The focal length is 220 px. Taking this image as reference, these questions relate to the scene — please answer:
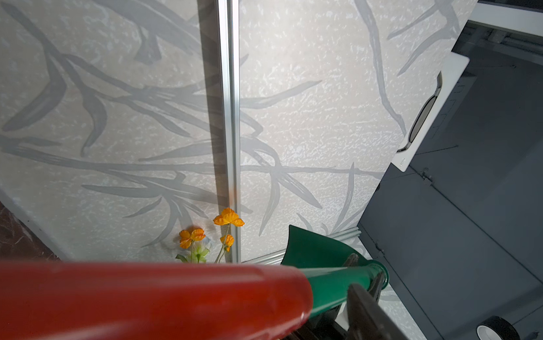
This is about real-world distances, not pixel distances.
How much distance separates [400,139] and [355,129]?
0.665ft

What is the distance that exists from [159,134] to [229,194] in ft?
0.653

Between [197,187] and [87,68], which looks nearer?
[87,68]

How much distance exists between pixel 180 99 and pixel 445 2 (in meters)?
0.569

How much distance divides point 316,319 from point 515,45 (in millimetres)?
2244

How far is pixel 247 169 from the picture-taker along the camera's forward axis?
1.853 feet

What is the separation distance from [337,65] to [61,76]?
477 millimetres

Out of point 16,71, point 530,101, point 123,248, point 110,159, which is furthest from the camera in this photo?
point 530,101

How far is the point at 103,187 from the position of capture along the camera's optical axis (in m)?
0.457

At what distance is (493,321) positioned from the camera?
5.039 feet

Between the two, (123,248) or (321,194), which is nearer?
(123,248)

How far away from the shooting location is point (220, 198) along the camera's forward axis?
1.964ft

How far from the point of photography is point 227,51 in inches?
13.63

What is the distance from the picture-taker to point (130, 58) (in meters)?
0.339

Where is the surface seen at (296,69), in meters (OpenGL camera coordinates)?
(0.050, 0.189, -0.444)

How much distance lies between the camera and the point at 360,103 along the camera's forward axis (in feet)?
1.828

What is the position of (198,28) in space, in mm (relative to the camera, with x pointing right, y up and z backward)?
(-113, 206, -345)

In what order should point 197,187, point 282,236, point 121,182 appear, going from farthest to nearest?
point 282,236 → point 197,187 → point 121,182

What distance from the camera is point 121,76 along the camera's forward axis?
350 millimetres

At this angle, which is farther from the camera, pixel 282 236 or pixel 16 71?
pixel 282 236

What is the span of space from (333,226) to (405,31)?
68.2 centimetres

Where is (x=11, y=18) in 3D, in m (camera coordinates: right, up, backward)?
(-0.318, 0.173, -0.273)

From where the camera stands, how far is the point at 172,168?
0.487 m
